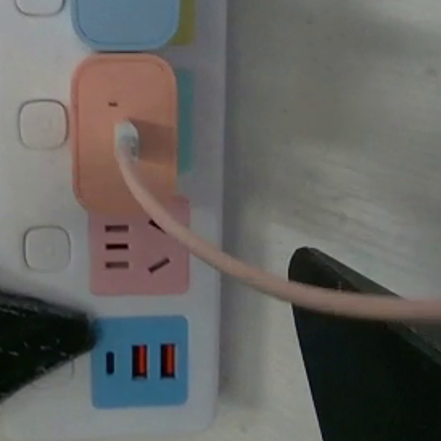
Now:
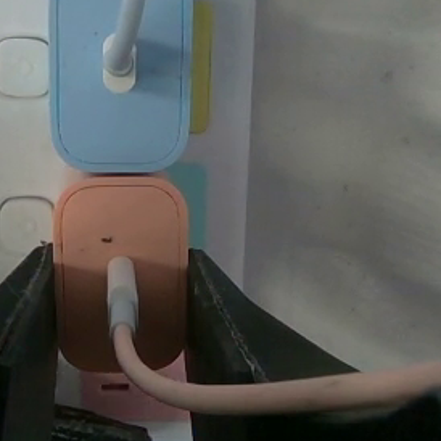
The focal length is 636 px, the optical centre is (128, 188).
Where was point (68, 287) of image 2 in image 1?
moved
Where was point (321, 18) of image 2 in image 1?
out of view
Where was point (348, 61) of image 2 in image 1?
out of view
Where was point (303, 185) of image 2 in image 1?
[268, 93]
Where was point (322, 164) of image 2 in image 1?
[282, 74]
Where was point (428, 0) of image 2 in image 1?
out of view
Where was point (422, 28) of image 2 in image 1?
out of view
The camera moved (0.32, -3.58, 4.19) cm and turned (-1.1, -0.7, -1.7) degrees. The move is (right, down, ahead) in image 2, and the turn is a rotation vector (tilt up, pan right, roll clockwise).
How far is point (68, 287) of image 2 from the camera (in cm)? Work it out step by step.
Same point in image 1: it moved, so can't triangulate
Depth by eye ≈ 13.1 cm
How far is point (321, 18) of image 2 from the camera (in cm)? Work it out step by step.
Same point in image 1: out of view, so can't triangulate
Depth by eye ≈ 17.1 cm
